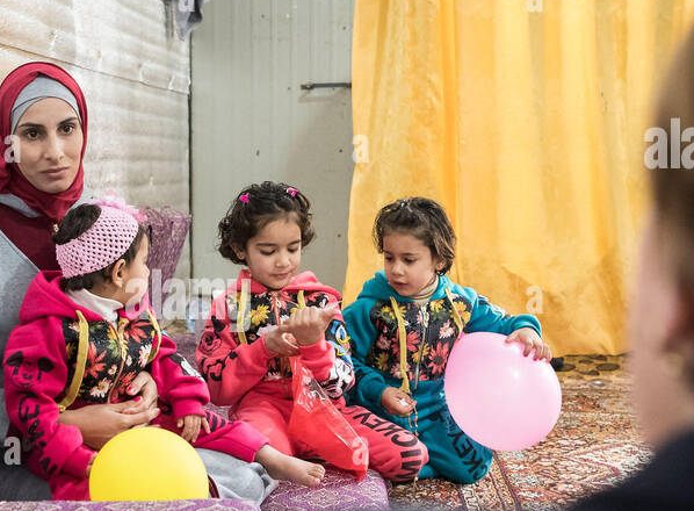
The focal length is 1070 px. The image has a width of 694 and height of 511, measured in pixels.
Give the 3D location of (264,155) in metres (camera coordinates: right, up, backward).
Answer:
(-0.50, 0.59, -6.42)

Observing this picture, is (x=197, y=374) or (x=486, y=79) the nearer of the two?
(x=197, y=374)

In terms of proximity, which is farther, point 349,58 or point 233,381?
point 349,58

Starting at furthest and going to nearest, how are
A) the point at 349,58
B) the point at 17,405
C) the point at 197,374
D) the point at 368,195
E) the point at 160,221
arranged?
the point at 349,58, the point at 368,195, the point at 160,221, the point at 197,374, the point at 17,405

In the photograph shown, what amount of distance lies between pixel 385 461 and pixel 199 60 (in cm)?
404

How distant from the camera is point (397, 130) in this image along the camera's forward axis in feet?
17.0

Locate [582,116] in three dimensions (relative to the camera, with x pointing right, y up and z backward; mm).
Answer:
(1083, 639, -5309)

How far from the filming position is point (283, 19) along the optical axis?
6404mm

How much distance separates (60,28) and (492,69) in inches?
88.3

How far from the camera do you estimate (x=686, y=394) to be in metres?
0.59

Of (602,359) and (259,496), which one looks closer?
(259,496)

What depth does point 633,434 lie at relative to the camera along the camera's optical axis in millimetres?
3848

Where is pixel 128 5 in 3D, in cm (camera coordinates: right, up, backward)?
(-99, 113, -485)

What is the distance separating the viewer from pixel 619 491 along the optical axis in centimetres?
57

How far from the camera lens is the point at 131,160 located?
4891 millimetres

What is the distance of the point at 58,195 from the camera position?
247cm

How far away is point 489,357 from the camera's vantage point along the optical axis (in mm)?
2768

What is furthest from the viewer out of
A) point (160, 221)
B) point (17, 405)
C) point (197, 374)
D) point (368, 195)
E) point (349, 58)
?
point (349, 58)

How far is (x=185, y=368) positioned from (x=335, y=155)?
410cm

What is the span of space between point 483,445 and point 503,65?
2.64 metres

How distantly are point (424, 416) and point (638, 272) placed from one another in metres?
2.55

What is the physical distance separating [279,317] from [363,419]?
1.21ft

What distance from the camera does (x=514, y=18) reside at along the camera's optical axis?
5268 millimetres
